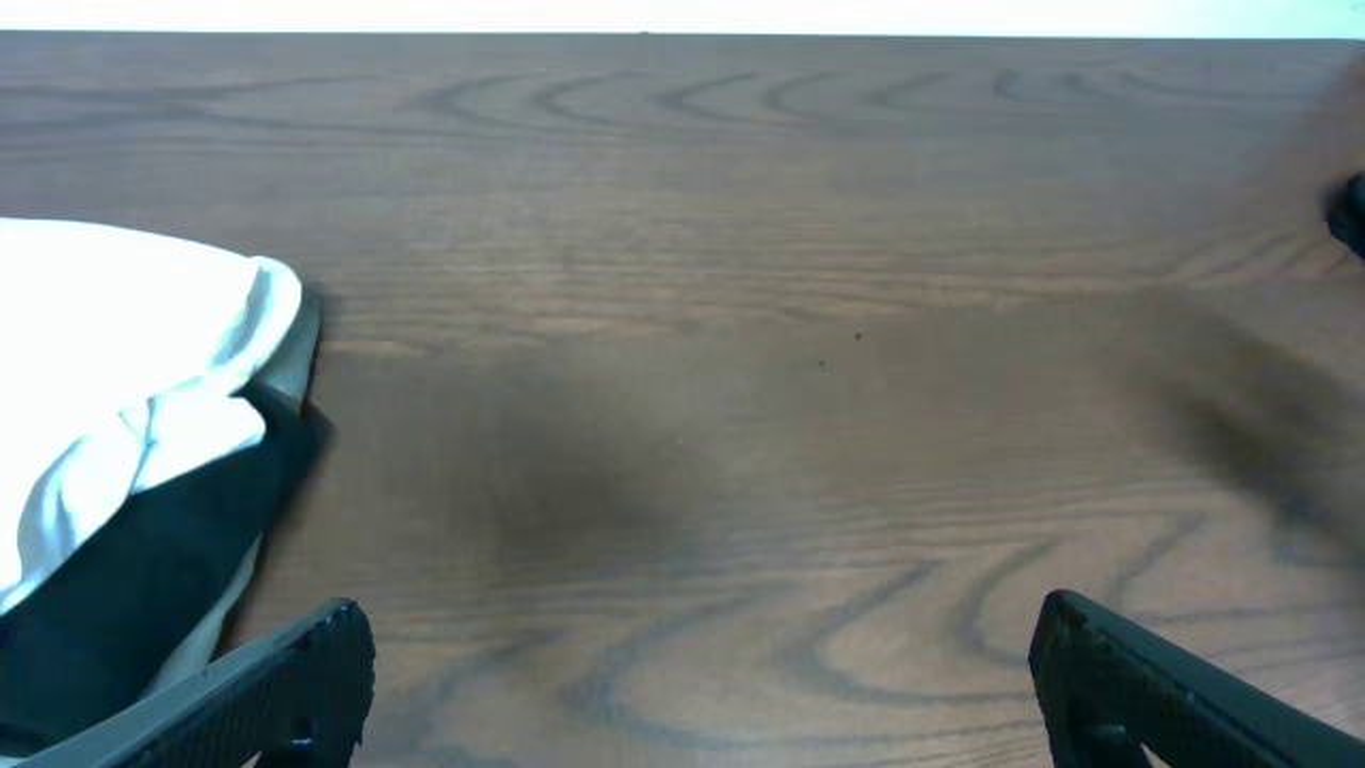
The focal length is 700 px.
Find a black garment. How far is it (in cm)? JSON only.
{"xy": [107, 617], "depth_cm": 26.1}
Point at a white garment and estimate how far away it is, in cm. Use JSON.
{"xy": [143, 316], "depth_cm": 30.9}
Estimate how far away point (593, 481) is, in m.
0.403
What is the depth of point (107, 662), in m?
0.261
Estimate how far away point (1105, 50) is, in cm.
73.7
